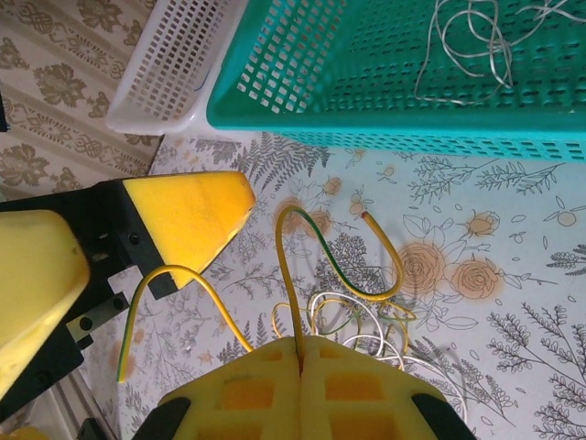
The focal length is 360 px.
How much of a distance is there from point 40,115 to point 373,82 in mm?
518

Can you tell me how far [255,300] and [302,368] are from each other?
0.294 meters

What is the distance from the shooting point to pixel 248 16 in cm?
34.2

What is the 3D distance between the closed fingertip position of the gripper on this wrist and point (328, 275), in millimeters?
223

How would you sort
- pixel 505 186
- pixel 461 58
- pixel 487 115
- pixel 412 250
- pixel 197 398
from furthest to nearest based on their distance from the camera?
pixel 461 58 → pixel 412 250 → pixel 505 186 → pixel 487 115 → pixel 197 398

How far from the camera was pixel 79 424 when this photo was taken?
0.494 meters

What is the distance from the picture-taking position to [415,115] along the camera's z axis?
184 millimetres

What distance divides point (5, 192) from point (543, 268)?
26.90 inches

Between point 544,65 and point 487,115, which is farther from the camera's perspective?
point 544,65

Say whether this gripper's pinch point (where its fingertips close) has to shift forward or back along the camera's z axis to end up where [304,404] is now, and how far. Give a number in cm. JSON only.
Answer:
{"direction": "back", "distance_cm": 3.2}

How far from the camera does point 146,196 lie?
0.161 meters

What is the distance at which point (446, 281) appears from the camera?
0.250m

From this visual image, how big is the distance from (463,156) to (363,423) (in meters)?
0.256

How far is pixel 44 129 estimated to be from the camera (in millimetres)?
560

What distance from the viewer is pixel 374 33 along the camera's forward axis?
370 millimetres

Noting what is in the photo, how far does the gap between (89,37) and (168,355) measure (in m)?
0.519

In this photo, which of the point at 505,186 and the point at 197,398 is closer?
the point at 197,398

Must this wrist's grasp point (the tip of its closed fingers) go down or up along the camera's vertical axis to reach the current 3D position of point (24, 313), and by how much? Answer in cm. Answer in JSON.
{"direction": "up", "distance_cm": 2.0}

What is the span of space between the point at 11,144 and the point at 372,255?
56.8 centimetres

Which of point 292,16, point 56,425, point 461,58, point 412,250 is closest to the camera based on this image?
point 412,250

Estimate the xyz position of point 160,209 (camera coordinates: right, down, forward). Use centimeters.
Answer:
(-6.1, -0.5, 16.1)

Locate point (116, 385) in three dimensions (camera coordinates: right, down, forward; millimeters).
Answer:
(-236, 218, 466)

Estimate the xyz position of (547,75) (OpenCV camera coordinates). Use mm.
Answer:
(176, -101, 248)

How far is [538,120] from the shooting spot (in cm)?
14.5

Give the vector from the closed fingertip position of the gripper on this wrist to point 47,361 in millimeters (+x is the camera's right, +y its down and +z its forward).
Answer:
(-88, 14, 30)

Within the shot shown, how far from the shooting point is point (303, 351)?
0.081 m

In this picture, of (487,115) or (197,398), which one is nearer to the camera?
(197,398)
